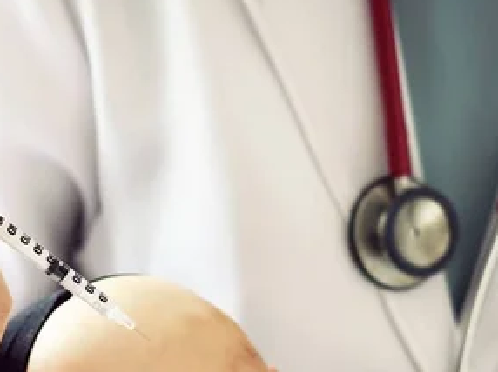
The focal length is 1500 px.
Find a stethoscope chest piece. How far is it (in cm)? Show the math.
Location: (401, 232)
Edge pixels: (397, 289), (406, 179)
Size in the image = √((406 - 397)² + (289 - 179)²) = 110 px
Actual size ≈ 4.6 cm
Distance from the camera = focal length · actual size / size in the image = 1500 · 4.6 / 110 = 62.7 cm
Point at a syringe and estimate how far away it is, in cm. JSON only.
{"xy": [11, 237], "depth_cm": 52.0}
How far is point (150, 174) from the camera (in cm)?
64.2
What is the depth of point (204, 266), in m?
0.638
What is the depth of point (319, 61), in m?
0.627
